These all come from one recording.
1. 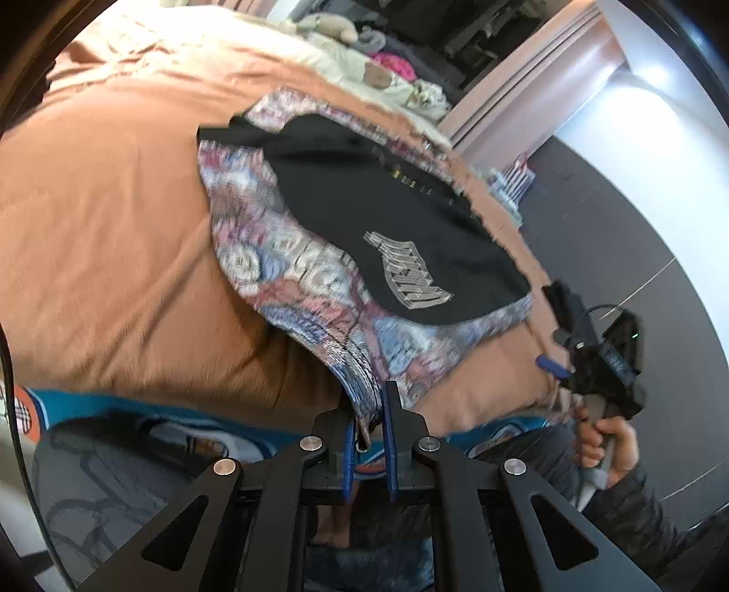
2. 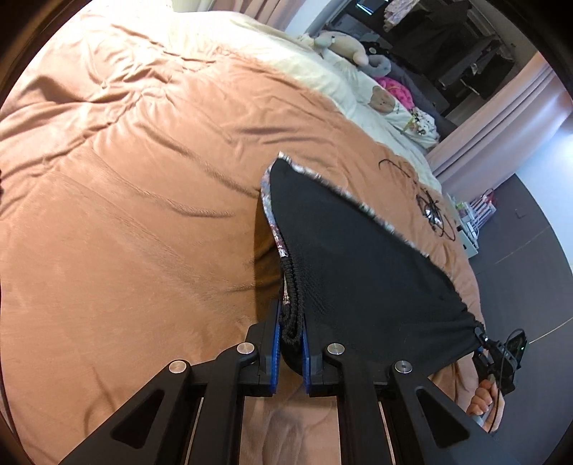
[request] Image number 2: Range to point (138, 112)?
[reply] about 23.6 centimeters
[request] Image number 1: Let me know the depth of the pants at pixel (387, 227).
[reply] about 26.9 centimeters
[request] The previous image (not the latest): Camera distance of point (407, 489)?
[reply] about 6.4 centimeters
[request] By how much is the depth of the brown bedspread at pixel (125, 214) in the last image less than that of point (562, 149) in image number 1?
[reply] 119.3 centimeters
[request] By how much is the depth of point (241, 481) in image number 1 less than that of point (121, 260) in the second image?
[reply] 9.5 centimeters
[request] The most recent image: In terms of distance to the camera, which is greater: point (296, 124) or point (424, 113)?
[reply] point (424, 113)
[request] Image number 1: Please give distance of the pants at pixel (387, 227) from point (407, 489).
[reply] about 24.4 centimeters
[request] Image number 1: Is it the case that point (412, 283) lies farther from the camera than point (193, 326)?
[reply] yes
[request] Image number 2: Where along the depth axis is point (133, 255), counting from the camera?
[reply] about 16.5 centimeters
